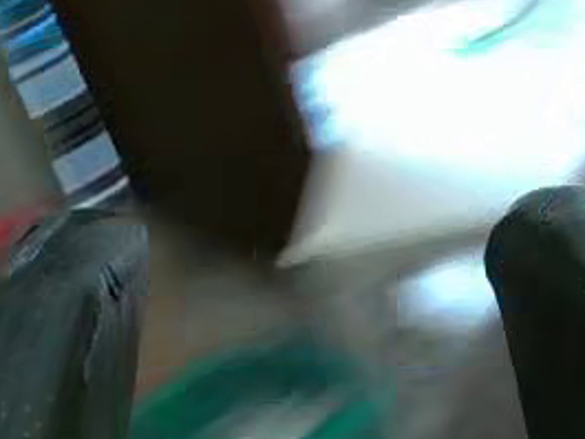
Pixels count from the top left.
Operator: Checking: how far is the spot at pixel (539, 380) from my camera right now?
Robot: I'd say 0.094 metres.
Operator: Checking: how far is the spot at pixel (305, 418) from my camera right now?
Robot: I'd say 0.970 metres.
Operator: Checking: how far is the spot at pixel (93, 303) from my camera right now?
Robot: I'd say 0.075 metres.
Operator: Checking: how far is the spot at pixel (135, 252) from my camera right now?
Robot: I'd say 0.093 metres.
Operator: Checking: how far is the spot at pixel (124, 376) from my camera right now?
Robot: I'd say 0.090 metres.
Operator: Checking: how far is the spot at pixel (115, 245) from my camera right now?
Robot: I'd say 0.086 metres.
